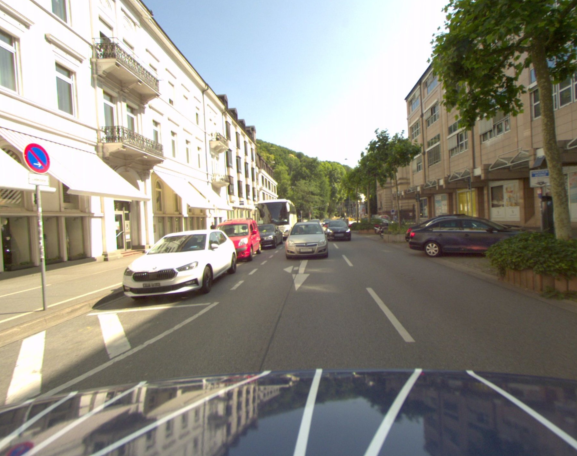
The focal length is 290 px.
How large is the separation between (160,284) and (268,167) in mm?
61944

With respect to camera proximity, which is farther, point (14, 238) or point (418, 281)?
point (14, 238)

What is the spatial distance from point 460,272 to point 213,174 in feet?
87.7

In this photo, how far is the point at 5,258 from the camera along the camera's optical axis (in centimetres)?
1129

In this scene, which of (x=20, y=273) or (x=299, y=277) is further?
(x=20, y=273)

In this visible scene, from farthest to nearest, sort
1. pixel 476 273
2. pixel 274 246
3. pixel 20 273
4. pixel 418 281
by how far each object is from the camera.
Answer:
pixel 274 246, pixel 20 273, pixel 476 273, pixel 418 281

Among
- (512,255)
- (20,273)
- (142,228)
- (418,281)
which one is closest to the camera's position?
(512,255)

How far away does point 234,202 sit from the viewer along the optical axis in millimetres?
36999

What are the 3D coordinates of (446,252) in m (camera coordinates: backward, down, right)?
(-10.12, 0.89, 5.81)

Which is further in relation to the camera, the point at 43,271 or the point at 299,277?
the point at 43,271

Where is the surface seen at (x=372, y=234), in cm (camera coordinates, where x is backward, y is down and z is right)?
(-2687, 57, 809)

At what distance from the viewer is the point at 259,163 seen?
187 feet

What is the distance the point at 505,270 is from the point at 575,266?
1326 mm

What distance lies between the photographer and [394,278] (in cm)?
783

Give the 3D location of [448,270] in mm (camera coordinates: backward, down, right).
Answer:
(-8609, 1326, 5017)

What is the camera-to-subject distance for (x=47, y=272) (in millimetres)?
12062

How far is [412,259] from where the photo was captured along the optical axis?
428 inches

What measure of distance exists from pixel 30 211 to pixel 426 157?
3350cm

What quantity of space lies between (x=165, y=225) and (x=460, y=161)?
24.4 m

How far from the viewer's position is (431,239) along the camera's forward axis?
34.5ft

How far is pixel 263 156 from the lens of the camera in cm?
5796

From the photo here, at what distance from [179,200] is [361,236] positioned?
1525 centimetres

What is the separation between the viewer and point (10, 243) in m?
11.7
